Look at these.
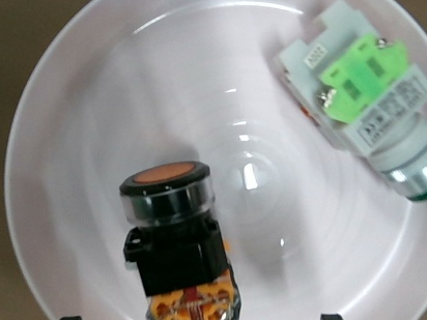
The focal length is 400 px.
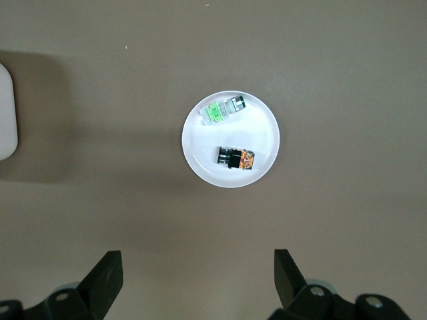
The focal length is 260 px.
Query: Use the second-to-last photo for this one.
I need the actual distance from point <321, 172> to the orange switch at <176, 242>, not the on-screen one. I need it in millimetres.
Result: 70
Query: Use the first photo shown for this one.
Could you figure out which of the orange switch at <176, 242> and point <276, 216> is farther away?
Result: point <276, 216>
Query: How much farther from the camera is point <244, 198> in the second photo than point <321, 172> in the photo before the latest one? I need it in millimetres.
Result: 357
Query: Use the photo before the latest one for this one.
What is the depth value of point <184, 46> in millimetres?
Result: 159
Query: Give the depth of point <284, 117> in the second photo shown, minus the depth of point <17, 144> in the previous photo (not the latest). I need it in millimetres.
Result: 343
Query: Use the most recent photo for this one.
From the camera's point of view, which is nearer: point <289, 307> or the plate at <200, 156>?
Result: point <289, 307>
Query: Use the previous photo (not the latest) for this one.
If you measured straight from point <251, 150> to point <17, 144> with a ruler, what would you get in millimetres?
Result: 90
